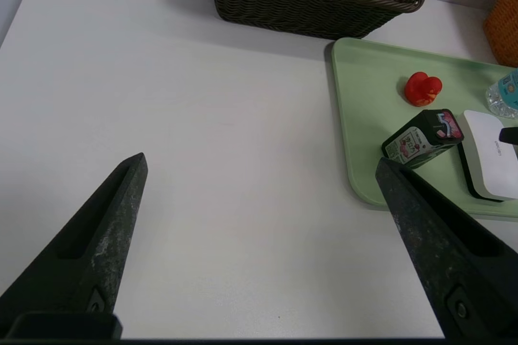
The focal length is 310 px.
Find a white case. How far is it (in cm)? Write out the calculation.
Position in the image: (491, 155)
Opposite edges: (466, 161), (514, 149)
Size in pixels = sqrt((514 - 466)^2 + (161 - 149)^2) = 49 px
Physical size ≈ 6.5 cm
Distance from the camera = focal length * physical size / size in pixels = 310 * 6.5 / 49 = 41.1 cm
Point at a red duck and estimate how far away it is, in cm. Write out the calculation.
Position in the image: (422, 88)
Opposite edges: (407, 82), (436, 97)
Size in pixels = sqrt((436 - 407)^2 + (97 - 82)^2) = 33 px
Physical size ≈ 4.4 cm
Distance from the camera = focal length * physical size / size in pixels = 310 * 4.4 / 33 = 41.3 cm
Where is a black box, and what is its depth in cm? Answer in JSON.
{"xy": [422, 137], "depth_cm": 33.6}
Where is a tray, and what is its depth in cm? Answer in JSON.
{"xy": [362, 119], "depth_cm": 41.8}
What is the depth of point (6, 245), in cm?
28.0
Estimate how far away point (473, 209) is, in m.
0.392
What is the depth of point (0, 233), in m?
0.283
